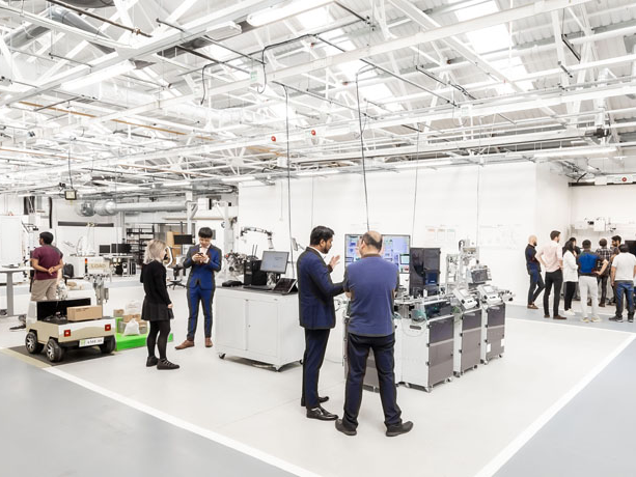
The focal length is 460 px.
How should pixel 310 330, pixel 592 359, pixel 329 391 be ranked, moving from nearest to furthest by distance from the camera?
pixel 310 330, pixel 329 391, pixel 592 359

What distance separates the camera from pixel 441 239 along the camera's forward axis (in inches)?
394

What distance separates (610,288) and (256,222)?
30.6 feet

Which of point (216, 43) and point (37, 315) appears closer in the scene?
point (216, 43)

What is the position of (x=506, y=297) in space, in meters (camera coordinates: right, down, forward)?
(2.11, 0.65, 4.97)

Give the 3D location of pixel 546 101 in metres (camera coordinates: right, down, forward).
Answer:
(2.57, -1.55, 4.98)

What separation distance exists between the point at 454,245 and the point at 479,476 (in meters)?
7.62

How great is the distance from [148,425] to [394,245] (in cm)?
318

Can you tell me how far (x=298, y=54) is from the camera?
22.1 ft

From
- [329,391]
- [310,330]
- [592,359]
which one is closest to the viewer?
[310,330]

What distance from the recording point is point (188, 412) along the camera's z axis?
353 cm

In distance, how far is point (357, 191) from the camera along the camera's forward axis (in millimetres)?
11481

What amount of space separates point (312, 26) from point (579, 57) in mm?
3365

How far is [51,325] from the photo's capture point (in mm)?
4971

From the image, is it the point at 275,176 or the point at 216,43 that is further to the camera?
the point at 275,176

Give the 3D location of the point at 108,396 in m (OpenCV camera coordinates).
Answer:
(-1.71, 1.30, 3.89)

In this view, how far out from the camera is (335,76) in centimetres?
686

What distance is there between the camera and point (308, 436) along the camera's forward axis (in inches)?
121

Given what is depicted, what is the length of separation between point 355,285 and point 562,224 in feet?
28.2

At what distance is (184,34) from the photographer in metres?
3.82

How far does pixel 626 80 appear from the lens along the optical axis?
4519mm

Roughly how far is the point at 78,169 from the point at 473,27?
10.8m

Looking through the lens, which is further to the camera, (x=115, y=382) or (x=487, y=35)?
(x=487, y=35)
